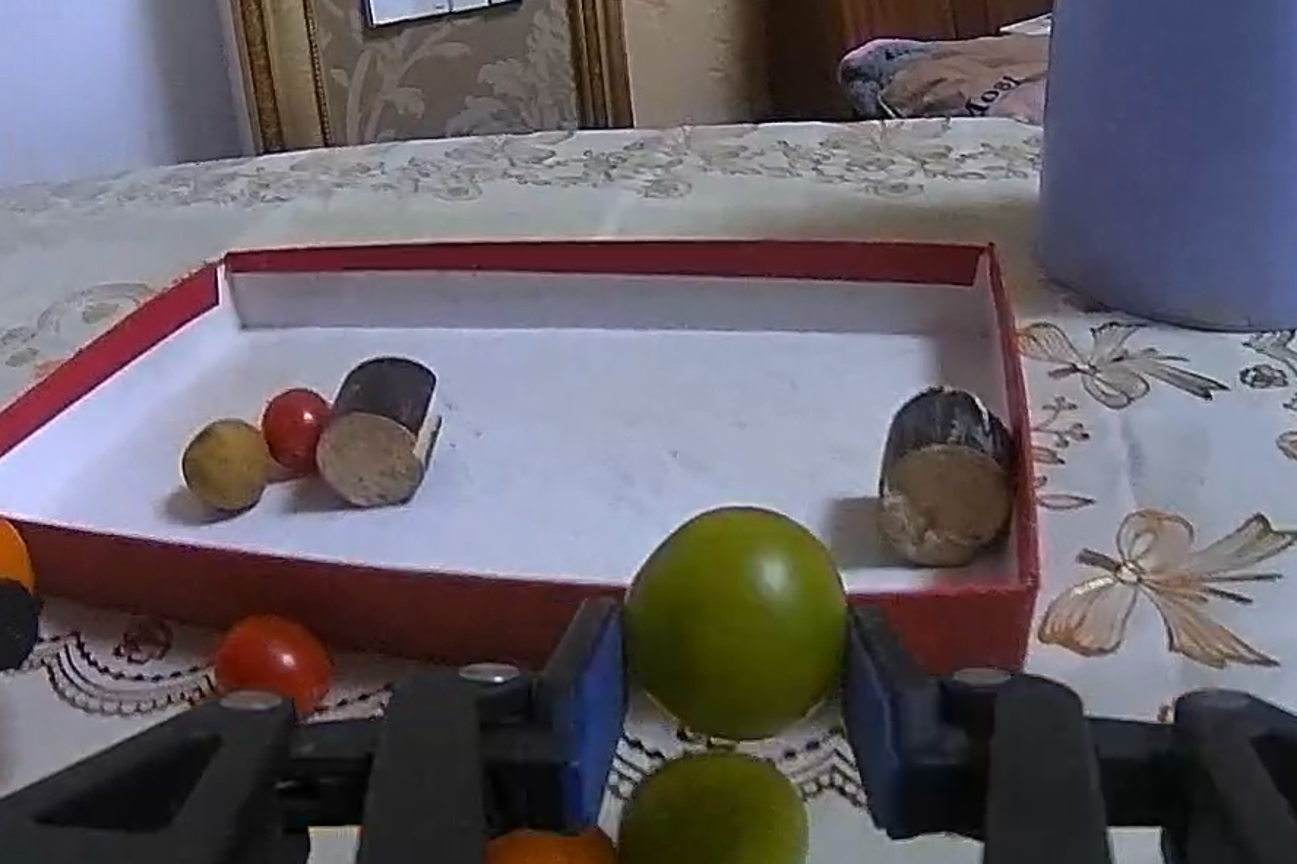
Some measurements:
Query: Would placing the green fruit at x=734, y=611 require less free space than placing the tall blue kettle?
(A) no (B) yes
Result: (B) yes
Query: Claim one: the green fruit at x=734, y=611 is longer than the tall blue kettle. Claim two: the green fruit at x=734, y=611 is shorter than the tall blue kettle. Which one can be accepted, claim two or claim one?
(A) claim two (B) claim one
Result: (A) claim two
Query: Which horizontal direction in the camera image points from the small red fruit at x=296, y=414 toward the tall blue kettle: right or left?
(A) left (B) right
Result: (B) right
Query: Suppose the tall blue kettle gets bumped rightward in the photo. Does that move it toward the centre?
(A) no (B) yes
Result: (A) no
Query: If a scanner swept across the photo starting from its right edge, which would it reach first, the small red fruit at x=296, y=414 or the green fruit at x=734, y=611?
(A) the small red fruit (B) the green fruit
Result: (B) the green fruit
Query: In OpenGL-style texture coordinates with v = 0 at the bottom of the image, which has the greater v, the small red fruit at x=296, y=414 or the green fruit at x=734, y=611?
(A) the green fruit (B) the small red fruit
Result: (B) the small red fruit
